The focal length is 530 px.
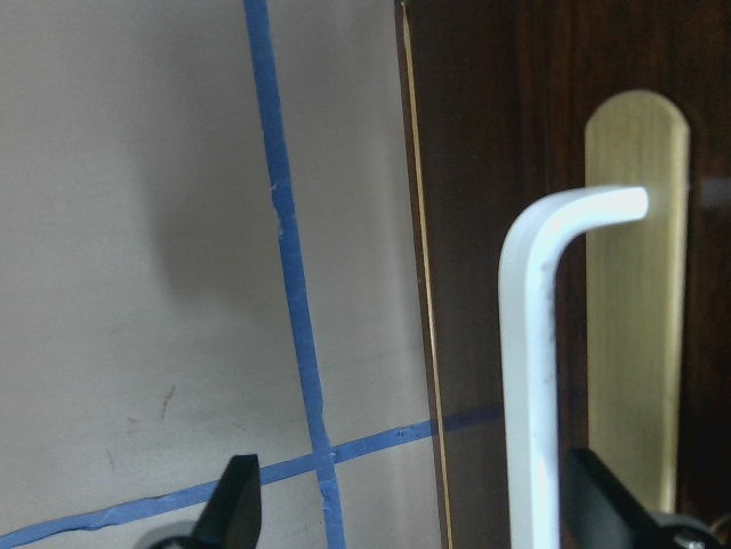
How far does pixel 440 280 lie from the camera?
0.834ft

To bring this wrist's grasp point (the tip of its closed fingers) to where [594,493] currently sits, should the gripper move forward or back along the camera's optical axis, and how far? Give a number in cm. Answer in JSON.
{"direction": "back", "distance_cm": 3.4}

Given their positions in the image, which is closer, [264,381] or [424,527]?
[264,381]

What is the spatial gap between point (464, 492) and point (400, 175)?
0.544 feet

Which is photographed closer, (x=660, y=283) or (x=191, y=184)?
(x=660, y=283)

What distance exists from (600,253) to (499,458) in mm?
126

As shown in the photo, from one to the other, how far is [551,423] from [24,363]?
22.3 centimetres

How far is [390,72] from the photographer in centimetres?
25.6

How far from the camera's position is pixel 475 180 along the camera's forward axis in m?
0.202

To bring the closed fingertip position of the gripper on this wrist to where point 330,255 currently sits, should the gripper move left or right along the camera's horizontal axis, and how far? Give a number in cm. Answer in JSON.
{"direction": "left", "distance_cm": 3.1}

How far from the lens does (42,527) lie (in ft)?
0.820

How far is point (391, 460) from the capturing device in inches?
11.75

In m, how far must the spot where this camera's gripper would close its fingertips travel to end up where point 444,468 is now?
0.145

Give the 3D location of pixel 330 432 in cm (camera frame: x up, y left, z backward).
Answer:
(-8.4, 2.0, -28.4)

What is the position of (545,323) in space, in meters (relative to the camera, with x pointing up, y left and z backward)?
(-0.011, -0.040, -0.121)

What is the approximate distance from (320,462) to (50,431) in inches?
5.15

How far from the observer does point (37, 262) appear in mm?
228

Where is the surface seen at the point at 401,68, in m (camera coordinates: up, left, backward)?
(0.100, -0.016, -0.254)

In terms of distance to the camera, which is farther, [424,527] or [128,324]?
[424,527]

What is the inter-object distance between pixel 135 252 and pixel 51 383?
0.232 ft

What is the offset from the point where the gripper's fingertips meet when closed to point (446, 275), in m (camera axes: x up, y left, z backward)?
(0.058, -0.024, -0.087)

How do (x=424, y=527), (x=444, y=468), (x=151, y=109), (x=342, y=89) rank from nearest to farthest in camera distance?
(x=151, y=109), (x=342, y=89), (x=444, y=468), (x=424, y=527)

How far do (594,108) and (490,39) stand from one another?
5.8 cm

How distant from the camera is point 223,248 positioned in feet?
0.818

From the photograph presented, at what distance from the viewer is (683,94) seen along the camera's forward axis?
0.108 meters

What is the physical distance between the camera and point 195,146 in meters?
0.238

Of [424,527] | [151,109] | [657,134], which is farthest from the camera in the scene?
[424,527]
